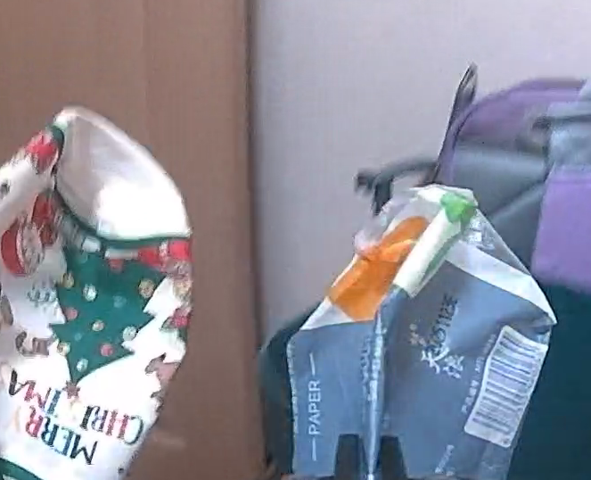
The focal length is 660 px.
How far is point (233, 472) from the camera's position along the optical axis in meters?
0.997

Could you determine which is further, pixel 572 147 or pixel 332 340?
pixel 572 147

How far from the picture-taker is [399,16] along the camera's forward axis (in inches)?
29.03

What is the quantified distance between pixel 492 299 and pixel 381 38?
669mm

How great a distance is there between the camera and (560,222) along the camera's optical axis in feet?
1.515

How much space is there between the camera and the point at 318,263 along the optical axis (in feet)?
2.983

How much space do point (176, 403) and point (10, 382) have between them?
765mm

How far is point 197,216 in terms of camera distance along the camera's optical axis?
0.863m

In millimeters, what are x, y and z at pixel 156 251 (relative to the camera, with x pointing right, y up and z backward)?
(-63, -4, -295)

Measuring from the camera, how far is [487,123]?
0.509 metres

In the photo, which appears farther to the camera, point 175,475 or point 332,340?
point 175,475

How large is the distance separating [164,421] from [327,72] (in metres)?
0.587

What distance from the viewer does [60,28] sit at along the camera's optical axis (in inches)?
33.41

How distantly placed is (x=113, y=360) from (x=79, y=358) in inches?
0.60

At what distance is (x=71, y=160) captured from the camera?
28.8 centimetres

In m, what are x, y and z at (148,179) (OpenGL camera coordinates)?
(-0.067, 0.028, -0.299)

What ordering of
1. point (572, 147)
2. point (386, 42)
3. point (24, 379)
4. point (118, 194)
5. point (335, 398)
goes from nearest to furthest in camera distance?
point (335, 398) → point (24, 379) → point (118, 194) → point (572, 147) → point (386, 42)
